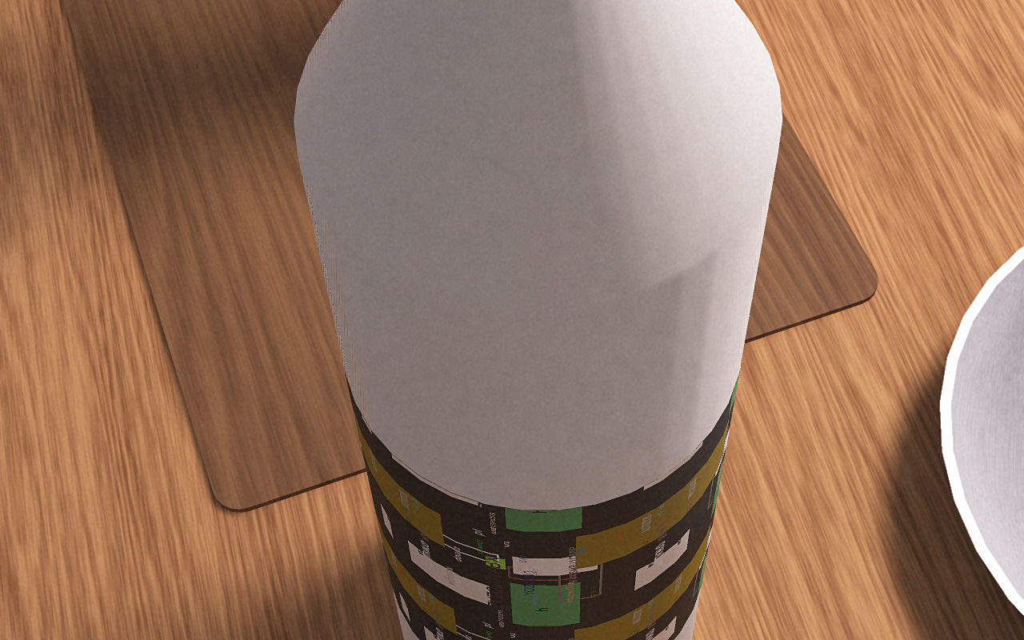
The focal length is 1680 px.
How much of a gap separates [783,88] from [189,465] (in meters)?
0.25

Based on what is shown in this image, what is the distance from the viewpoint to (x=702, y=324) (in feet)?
1.00

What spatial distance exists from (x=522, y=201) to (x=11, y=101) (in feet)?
1.27

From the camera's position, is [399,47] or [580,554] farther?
[580,554]

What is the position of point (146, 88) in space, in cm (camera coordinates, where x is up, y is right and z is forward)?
(8.4, -13.2, 60.7)

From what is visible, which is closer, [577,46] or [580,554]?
[577,46]

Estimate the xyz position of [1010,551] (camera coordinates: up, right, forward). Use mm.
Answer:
(-67, 143, 483)

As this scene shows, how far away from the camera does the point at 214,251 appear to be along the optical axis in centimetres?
56.8

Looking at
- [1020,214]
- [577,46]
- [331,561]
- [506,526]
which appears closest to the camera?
[577,46]

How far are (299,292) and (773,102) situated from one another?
0.942ft

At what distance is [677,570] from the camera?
1.332 ft

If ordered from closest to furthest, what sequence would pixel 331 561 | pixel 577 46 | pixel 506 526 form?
pixel 577 46, pixel 506 526, pixel 331 561

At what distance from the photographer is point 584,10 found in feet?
0.84

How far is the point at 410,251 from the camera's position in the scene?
281 millimetres

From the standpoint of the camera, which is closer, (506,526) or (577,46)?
(577,46)

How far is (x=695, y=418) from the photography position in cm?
33.9

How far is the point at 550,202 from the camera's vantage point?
10.65 inches

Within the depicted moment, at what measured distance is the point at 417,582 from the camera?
0.41m

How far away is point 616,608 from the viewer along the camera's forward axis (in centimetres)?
39.9

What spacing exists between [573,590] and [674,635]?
2.96 inches

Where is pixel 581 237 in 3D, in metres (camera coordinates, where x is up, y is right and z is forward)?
(0.014, 0.011, 0.274)

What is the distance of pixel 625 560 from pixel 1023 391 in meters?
0.20

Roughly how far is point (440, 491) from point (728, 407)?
64mm
